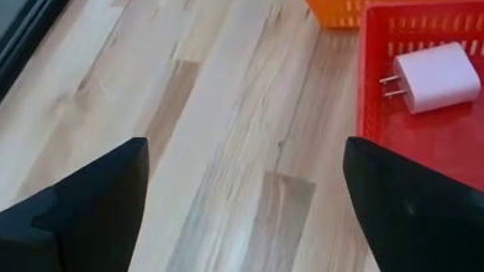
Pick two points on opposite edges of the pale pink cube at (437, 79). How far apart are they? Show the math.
Actual size ≈ 4.4 cm
Edges: (430, 47), (443, 106)
Size in the image = √((443 - 430)² + (106 - 47)²) = 60 px
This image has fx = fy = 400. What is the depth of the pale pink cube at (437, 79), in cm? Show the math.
Depth = focal length · actual size / size in the image = 400 · 4.4 / 60 = 29.3 cm
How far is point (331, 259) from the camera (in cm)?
27.0
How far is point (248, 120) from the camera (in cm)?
34.6
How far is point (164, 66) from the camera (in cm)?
40.8
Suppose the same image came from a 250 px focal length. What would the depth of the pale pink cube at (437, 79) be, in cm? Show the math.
Depth = focal length · actual size / size in the image = 250 · 4.4 / 60 = 18.3 cm
